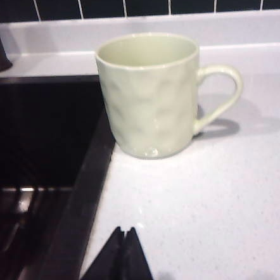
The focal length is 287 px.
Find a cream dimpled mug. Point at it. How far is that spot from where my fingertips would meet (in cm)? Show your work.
Where the fingertips would meet: at (128, 239), depth: about 9.6 cm
Cream dimpled mug: at (150, 96), depth: about 22.6 cm
Forward = object depth - fingertip depth = 22.6 - 9.6 = 13.0 cm
Right of the fingertips: about 0.5 cm
Down from the fingertips: about -6.1 cm
Straight-line distance = sqrt(forward^2 + right^2 + down^2) = sqrt(13.0^2 + 0.5^2 + (-6.1)^2) = 14.4 cm
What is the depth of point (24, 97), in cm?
42.8
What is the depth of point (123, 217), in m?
0.217
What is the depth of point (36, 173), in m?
0.502
